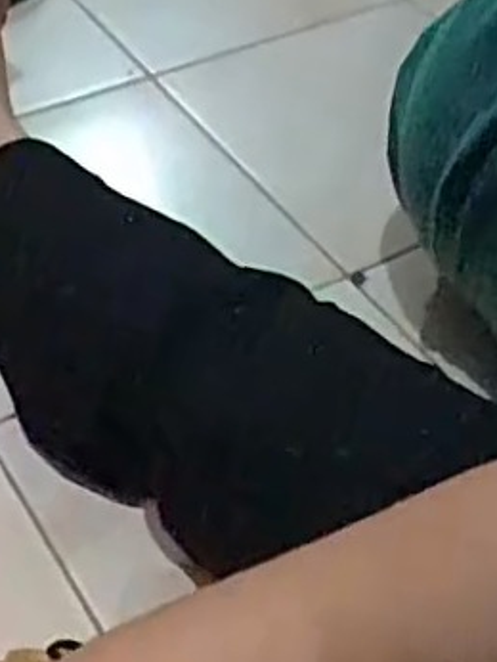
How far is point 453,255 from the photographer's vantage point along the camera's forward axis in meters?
0.739

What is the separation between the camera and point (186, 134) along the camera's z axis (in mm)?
958

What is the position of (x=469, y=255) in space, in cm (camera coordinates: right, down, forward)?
(14.0, -4.8, 72.8)

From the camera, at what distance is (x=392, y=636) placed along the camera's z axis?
1.317 feet

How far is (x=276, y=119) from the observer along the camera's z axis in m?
1.078

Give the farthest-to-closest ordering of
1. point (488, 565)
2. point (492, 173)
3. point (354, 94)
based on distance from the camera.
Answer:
1. point (354, 94)
2. point (492, 173)
3. point (488, 565)

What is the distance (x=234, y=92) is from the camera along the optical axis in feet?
3.488

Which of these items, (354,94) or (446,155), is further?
(354,94)

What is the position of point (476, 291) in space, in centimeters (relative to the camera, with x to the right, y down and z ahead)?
(14.6, -2.6, 73.8)

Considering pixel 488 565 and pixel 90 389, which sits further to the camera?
pixel 90 389

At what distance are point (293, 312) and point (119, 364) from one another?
0.127 m

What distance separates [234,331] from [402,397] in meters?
0.110

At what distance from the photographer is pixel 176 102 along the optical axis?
100.8 centimetres

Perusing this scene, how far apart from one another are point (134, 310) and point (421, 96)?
223mm

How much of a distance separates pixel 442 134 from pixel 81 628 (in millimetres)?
364

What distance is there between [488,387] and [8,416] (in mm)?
316

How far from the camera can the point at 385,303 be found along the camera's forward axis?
841mm

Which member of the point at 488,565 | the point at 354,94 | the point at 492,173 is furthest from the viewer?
the point at 354,94

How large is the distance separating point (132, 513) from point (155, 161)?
1.206 ft

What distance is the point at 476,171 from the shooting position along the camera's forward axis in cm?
69.7

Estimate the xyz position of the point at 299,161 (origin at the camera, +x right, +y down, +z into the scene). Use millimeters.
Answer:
(49, -165, 1097)

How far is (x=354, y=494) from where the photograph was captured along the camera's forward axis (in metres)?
0.645
